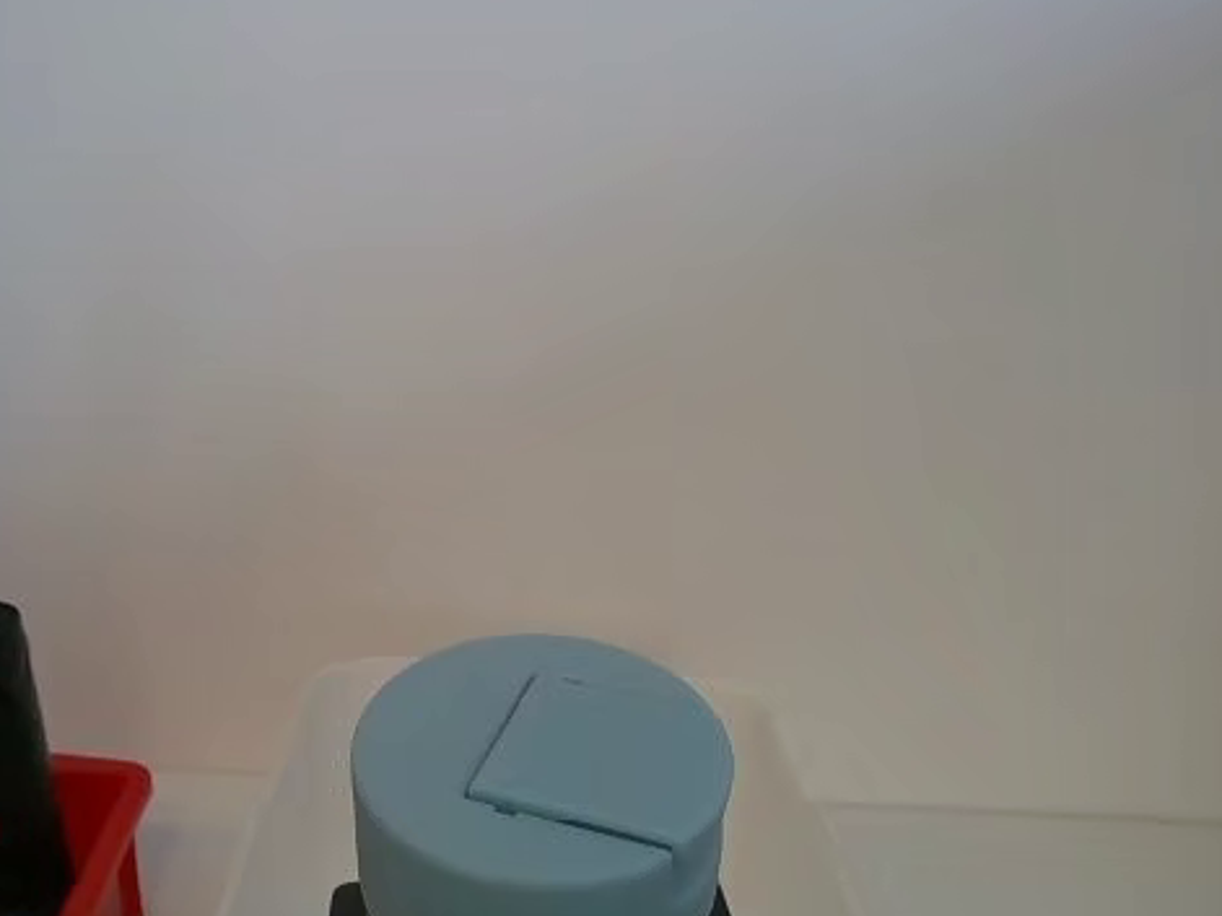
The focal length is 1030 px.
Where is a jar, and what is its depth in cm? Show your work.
Pixel: (538, 777)
Edges: (363, 895), (717, 867)
Size in pixels = sqrt((717 - 363)**2 + (895 - 867)**2) = 355 px
Real size ~ 4.1 cm
Distance from the camera = focal length * real size / size in pixels = 1030 * 4.1 / 355 = 11.9 cm
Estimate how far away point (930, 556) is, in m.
0.503
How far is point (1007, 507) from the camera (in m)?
0.491
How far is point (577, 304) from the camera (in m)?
0.449
